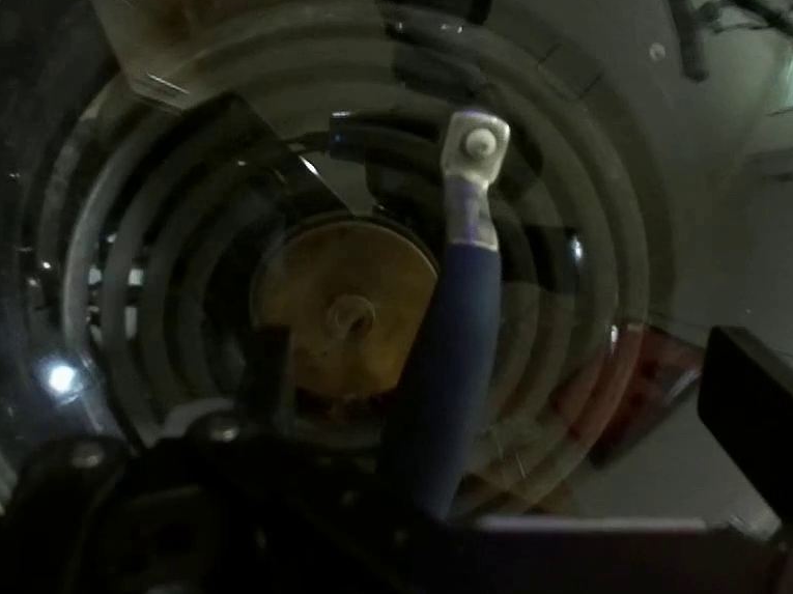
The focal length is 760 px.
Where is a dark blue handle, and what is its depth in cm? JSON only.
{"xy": [436, 415], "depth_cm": 15.3}
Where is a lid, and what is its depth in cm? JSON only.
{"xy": [210, 55], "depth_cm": 21.4}
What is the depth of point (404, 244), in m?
0.235
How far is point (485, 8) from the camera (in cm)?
21.8
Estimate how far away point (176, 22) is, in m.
0.214
